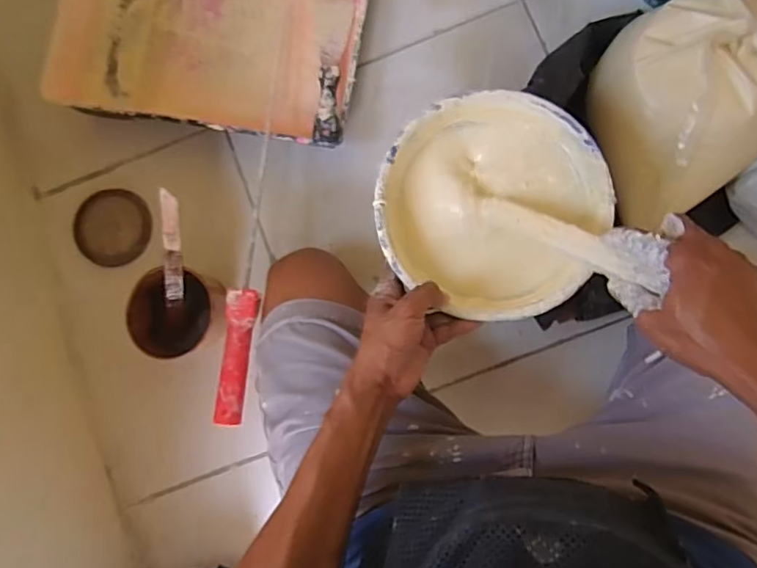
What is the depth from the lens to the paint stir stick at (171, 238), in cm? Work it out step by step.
Edges: (168, 190), (175, 302)
Physical size across the view ≈ 12.2 cm
Apparent size = sqrt((175 - 168)^2 + (302 - 190)^2) = 112 px
Focal length ≈ 570 px
Distance from the camera = focal length * physical size / apparent size = 570 * 12.2 / 112 = 62.1 cm
